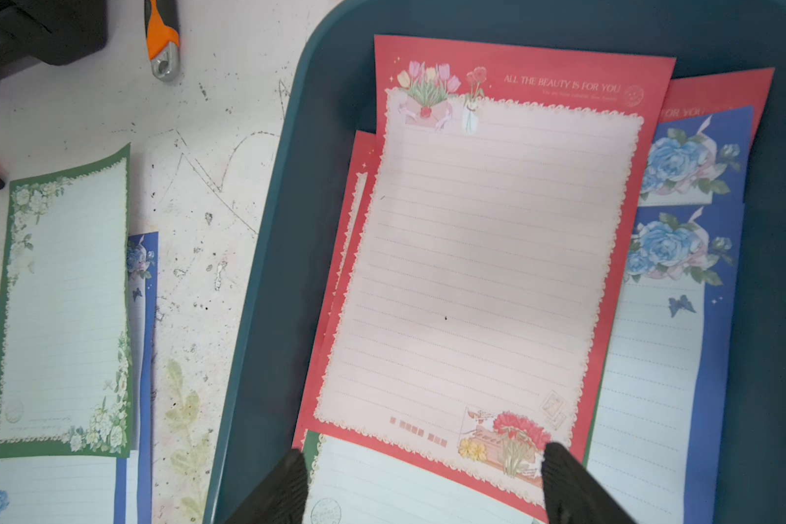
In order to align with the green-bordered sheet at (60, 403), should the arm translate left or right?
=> left
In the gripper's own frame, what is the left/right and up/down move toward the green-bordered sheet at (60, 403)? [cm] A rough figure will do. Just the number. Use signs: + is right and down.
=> [-32, +14]
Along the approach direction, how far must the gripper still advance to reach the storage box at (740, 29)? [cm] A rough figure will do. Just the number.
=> 12
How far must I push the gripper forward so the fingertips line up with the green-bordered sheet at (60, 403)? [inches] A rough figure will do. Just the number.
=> 6
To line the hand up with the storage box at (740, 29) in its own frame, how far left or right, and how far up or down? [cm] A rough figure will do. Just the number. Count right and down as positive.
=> [+14, -12]
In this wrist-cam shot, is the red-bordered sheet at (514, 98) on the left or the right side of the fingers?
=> right
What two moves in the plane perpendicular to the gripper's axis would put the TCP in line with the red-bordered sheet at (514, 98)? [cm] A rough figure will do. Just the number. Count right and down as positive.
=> [+6, -9]
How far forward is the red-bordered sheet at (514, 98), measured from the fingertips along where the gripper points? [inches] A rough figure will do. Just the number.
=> 7
